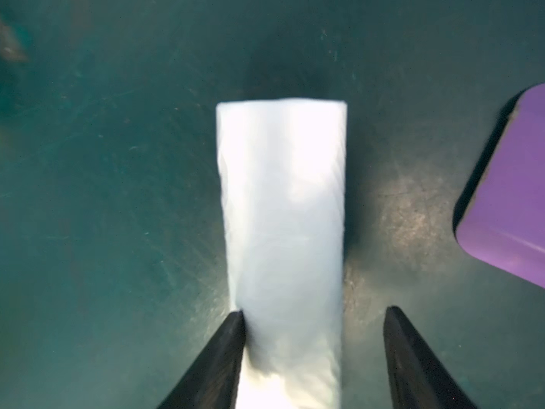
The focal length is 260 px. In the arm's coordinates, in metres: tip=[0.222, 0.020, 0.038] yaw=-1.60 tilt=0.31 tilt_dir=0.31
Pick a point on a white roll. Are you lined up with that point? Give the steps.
White roll: at (282, 138)
Where the gripper would land: (315, 334)
Offset right in the picture ≈ -0.011 m
Offset up in the picture ≈ 0.066 m
Picture right, in the arm's axes = (cos(yaw), sin(yaw)) = (cos(-1.60), sin(-1.60)) = (-0.029, -1.000)
Picture up, in the arm's axes = (-sin(yaw), cos(yaw)) = (1.000, -0.029)
Move = offset right × picture right + offset up × picture up = -0.011 × (-0.029, -1.000) + 0.066 × (1.000, -0.029) = (0.066, 0.009) m
New position = tip + move = (0.222, 0.020) + (0.066, 0.009) = (0.288, 0.029) m
Distance to move = √(0.066² + 0.009²) = 0.067 m
Lined up (within 0.02 m)? 0.067 ≥ 0.02, so no
